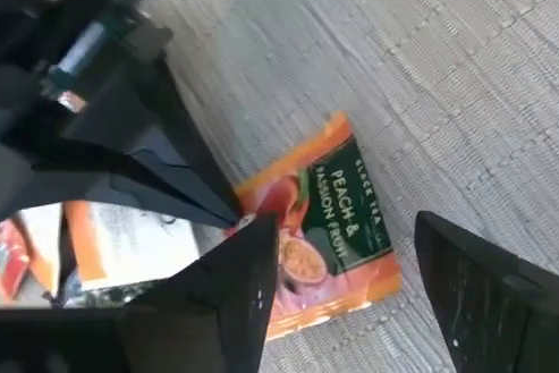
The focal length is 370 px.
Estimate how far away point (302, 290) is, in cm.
14.3
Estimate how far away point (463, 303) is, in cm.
8.5
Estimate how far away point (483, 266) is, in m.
0.075
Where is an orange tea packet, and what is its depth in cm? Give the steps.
Position in the image: (339, 271)
Edges: (280, 158), (336, 314)
Size in pixels = √((336 − 280)² + (314 − 158)²) = 166 px
Actual size ≈ 6.5 cm
Distance = focal length × actual size ÷ size in pixels = 370 × 6.5 ÷ 166 = 14.5 cm
